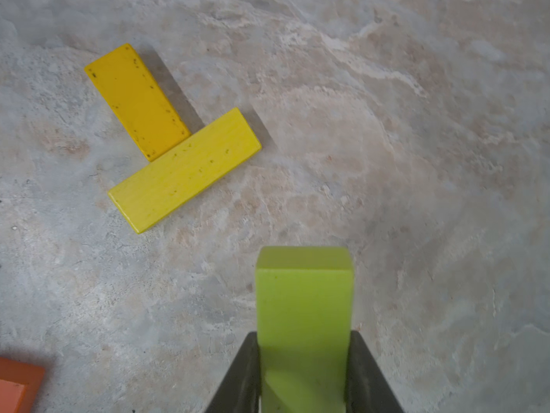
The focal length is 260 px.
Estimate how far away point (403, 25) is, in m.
0.216
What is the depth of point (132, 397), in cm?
17.0
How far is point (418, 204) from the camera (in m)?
0.218
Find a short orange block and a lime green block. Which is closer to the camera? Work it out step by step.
Short orange block: at (3, 382), depth ≈ 14.4 cm
Lime green block: at (303, 276), depth ≈ 7.9 cm
Comparison: 7.9 < 14.4
Closer to the camera: lime green block
